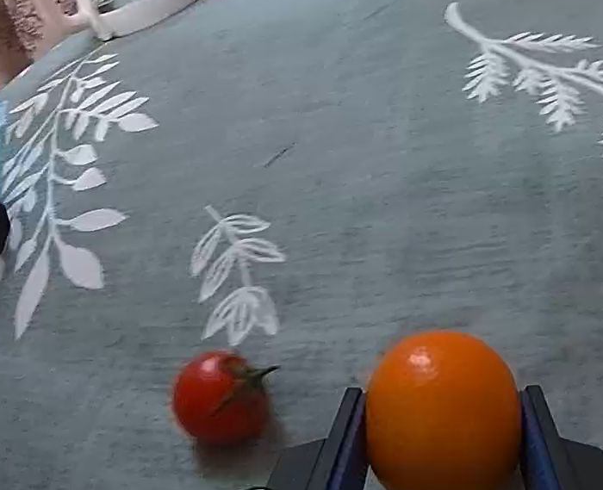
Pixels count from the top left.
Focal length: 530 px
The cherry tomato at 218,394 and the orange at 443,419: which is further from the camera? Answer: cherry tomato
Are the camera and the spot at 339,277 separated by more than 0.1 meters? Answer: yes
